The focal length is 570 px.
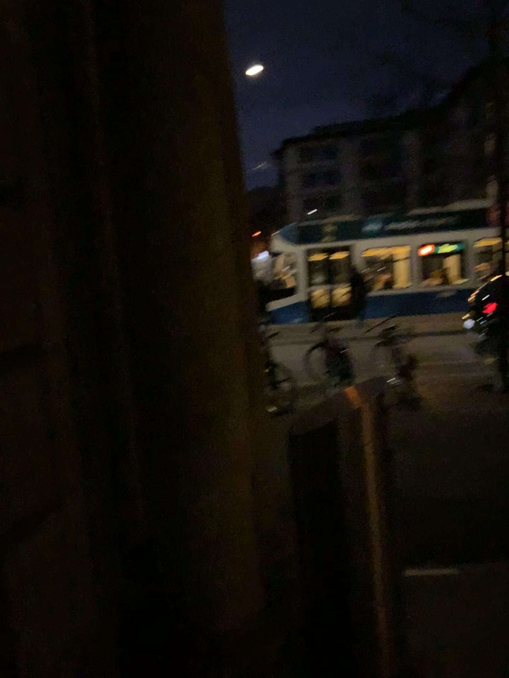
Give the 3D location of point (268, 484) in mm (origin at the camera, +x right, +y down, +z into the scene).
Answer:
(68, 723, 2672)

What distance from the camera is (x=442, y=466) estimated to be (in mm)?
4605

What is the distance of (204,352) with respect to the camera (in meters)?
1.88

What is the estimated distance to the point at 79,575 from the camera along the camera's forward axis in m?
2.04

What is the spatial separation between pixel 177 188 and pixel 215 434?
821mm

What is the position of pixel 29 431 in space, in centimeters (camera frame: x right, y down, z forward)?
(-71, 32, 180)

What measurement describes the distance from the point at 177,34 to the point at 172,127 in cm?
31

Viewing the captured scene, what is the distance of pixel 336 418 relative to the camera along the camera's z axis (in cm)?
192

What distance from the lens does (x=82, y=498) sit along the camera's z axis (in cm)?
211

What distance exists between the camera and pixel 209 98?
1.90 meters

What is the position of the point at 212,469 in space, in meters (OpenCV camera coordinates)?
(-0.14, 0.46, 1.92)

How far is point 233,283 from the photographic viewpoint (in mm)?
2000

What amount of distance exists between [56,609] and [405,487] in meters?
2.89

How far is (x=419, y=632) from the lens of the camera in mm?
2213

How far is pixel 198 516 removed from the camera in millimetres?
1922
